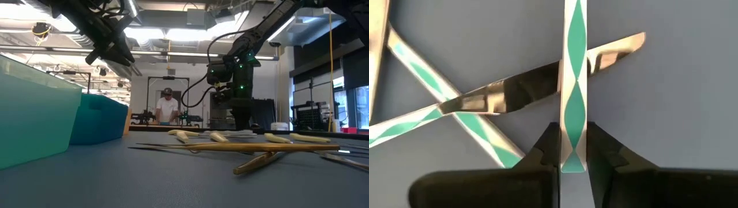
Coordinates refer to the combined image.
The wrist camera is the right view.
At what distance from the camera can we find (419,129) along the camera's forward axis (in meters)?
0.114

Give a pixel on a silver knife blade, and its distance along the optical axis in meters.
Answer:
[518, 93], 0.100 meters

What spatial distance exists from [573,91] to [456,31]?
6.9 cm

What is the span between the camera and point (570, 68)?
9.0 centimetres

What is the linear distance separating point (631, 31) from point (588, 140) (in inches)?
2.43

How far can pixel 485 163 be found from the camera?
0.396 ft

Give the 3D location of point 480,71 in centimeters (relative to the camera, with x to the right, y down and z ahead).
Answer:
(-4.1, -1.8, 10.4)

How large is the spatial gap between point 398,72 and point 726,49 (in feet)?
0.598

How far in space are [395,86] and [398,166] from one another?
2.12 inches

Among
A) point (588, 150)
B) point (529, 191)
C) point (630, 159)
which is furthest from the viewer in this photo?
point (588, 150)

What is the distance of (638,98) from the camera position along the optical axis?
0.361 feet

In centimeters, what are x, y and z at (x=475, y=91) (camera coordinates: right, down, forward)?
(-4.1, -0.7, 10.0)

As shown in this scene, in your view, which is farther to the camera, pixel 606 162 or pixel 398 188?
pixel 398 188

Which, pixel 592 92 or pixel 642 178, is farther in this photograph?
pixel 592 92

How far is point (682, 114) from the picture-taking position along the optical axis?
11.3 centimetres

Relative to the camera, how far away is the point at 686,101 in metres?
0.111

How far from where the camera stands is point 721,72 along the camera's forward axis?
0.106 meters

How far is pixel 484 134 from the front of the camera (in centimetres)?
10.8
